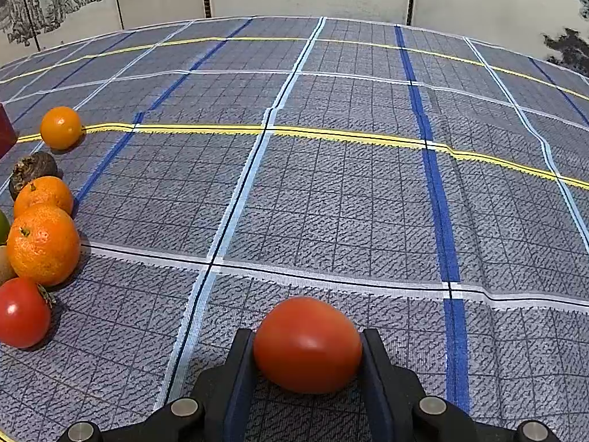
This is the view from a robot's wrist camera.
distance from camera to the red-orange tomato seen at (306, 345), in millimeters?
approximately 99 mm
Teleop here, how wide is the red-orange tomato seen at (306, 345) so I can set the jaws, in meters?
approximately 0.032 m
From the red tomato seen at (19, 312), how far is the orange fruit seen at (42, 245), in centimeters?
approximately 3.2 cm
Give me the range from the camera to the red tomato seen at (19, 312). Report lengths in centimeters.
approximately 10.9 cm
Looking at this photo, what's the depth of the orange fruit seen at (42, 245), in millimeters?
approximately 126 mm
